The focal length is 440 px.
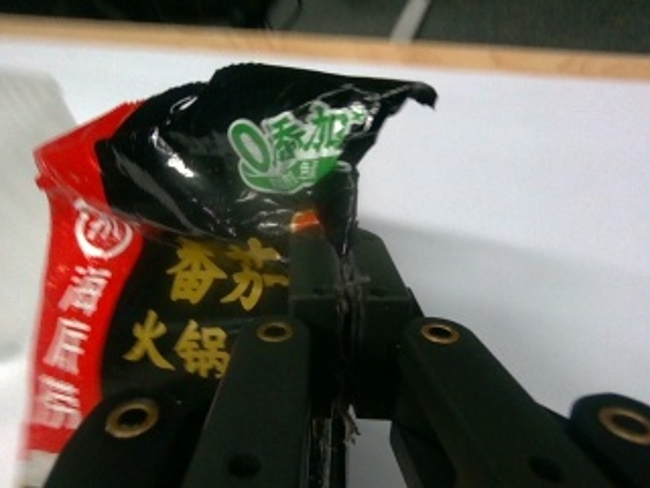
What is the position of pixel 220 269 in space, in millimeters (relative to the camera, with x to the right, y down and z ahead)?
(-31, 8, 130)

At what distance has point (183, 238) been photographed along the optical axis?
13.1cm

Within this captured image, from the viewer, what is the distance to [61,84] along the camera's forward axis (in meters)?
0.394

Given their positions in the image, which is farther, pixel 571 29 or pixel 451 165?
pixel 571 29

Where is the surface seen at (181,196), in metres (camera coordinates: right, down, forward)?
(-0.040, -0.013, 0.121)

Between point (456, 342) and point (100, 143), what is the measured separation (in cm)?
11.6

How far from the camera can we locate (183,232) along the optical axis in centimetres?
12.8

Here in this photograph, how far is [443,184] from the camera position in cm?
27.5

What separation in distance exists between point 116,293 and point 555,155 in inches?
10.22

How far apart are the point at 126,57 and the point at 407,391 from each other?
0.438 meters

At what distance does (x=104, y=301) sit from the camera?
0.445ft

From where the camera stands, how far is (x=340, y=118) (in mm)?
103

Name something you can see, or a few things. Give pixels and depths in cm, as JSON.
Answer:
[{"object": "round white logo", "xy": [102, 238], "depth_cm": 14.0}]

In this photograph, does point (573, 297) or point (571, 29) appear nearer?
point (573, 297)

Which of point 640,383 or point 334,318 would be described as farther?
point 640,383

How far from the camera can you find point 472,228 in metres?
0.254

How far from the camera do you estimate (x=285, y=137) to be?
0.355 feet

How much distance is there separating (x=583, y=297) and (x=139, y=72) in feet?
1.259
